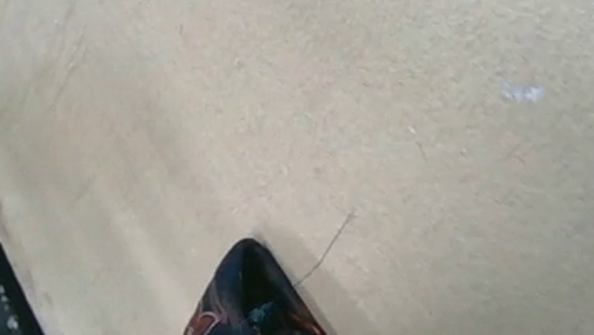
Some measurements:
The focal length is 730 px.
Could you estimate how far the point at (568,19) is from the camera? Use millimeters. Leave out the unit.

105

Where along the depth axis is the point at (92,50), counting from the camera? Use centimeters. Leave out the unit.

22.1

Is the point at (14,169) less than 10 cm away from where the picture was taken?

no

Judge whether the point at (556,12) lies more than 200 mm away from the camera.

no

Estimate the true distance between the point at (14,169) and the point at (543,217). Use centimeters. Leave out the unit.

24.1

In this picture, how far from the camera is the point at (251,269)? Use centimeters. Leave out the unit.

16.2

